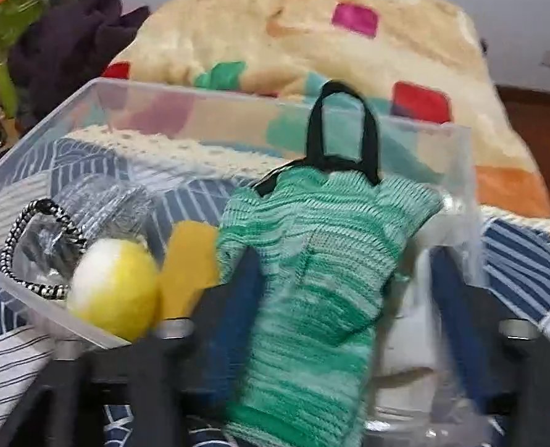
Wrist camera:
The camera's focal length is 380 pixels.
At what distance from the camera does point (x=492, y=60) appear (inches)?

That's 52.4 inches.

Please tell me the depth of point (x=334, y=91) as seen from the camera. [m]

I'd estimate 0.195 metres.

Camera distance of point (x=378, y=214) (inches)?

The depth is 4.7 inches.

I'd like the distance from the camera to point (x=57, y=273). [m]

Maybe 0.175 metres.

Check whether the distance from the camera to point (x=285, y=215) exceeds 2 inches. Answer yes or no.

Yes

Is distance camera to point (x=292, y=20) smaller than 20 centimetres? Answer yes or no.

No

